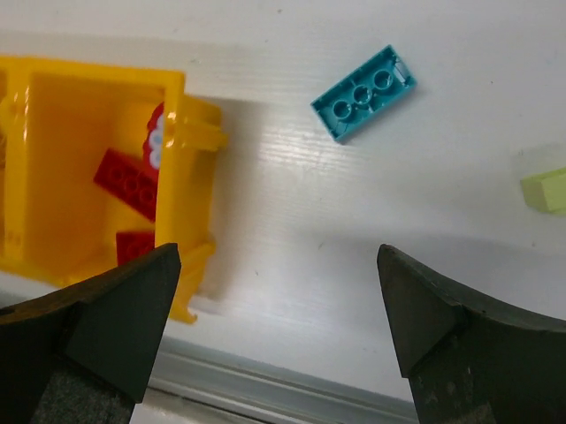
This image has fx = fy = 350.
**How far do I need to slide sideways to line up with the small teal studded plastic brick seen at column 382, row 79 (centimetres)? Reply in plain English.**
Estimate: 6.6cm right.

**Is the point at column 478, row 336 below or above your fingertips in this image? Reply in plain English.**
In the image, the point at column 478, row 336 is below the fingertips.

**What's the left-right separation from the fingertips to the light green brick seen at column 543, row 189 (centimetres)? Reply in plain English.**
For the light green brick seen at column 543, row 189: 15.5cm right.

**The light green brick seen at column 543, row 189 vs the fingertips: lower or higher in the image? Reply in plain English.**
In the image, the light green brick seen at column 543, row 189 appears higher than the fingertips.

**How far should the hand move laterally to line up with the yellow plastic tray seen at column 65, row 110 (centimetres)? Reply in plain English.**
Close to 15.8cm left.

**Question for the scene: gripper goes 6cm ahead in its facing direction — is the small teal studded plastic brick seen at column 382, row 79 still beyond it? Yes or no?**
Yes

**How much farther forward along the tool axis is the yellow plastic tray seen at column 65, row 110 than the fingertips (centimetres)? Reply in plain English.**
I'd say 13.3cm.

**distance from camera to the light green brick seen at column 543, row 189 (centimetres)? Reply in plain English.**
20.3cm from the camera.

